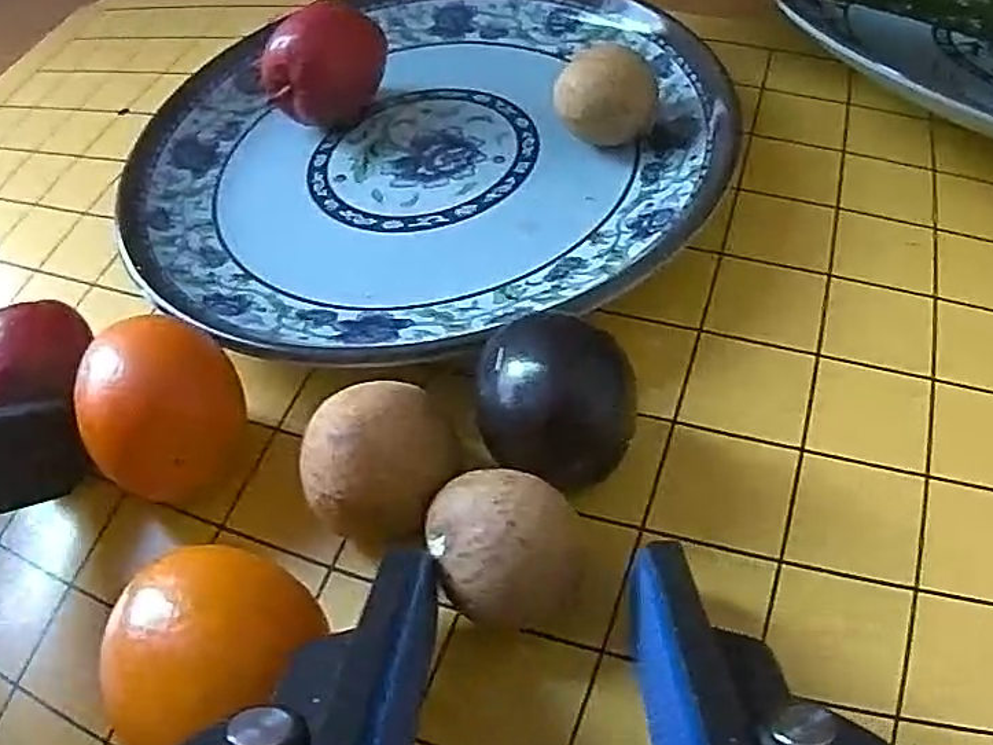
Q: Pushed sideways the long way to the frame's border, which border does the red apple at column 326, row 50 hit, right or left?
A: Right.
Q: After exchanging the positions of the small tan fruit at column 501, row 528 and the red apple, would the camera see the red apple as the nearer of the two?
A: Yes.
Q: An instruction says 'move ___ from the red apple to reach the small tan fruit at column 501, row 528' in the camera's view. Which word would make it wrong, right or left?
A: Left.
